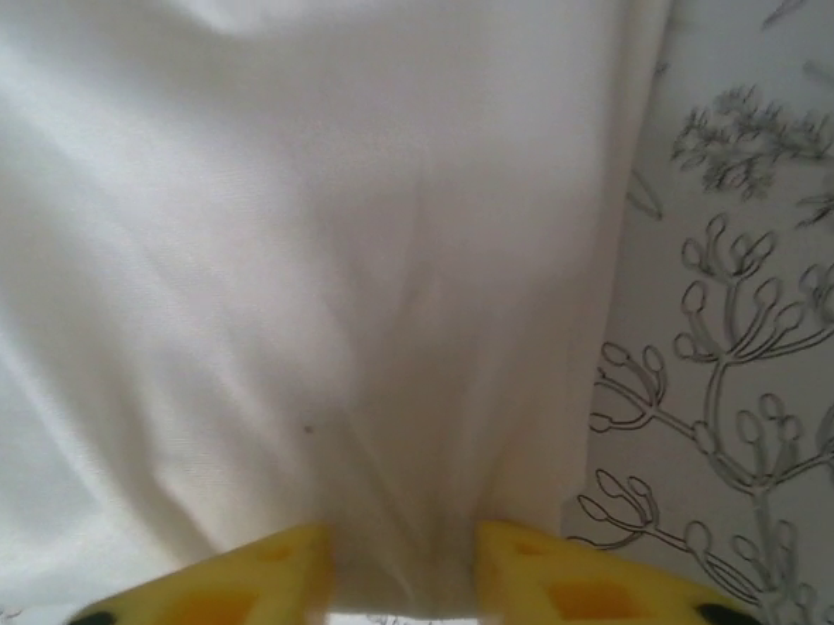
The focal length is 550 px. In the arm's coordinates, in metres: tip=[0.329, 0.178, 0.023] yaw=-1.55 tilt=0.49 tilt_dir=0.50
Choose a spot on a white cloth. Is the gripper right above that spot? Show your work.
White cloth: at (277, 254)
Where the gripper would land: (417, 525)
Error right in the picture ≈ -0.026 m
Error up in the picture ≈ 0.053 m
Picture right, in the arm's axes = (cos(yaw), sin(yaw)) = (cos(-1.55), sin(-1.55)) = (0.021, -1.000)
Picture up, in the arm's axes = (-sin(yaw), cos(yaw)) = (1.000, 0.021)
Move = error right * picture right + error up * picture up = -0.026 * (0.021, -1.000) + 0.053 * (1.000, 0.021) = (0.052, 0.027) m
Goal = tip + move = (0.329, 0.178) + (0.052, 0.027) = (0.381, 0.205) m
Distance to move = sqrt(0.052^2 + 0.027^2) = 0.059 m
Lined up (within 0.02 m)? 0.059 >= 0.02, so no
